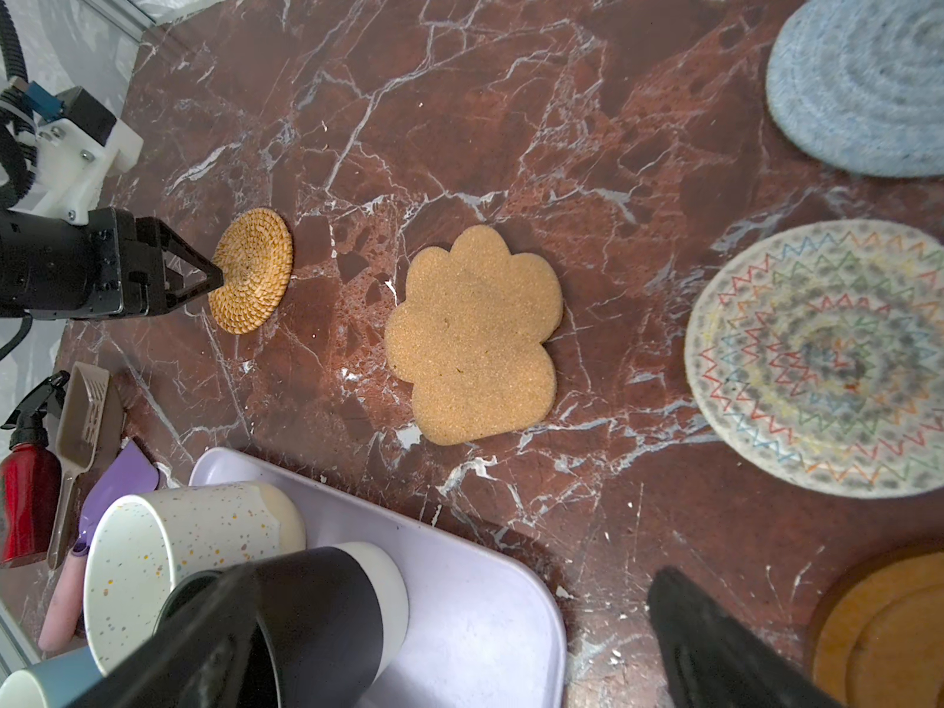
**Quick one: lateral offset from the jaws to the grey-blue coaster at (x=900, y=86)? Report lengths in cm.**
19.4 cm to the right

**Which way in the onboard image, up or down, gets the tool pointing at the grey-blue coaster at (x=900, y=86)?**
up

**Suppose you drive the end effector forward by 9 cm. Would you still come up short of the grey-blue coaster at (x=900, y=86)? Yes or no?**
yes

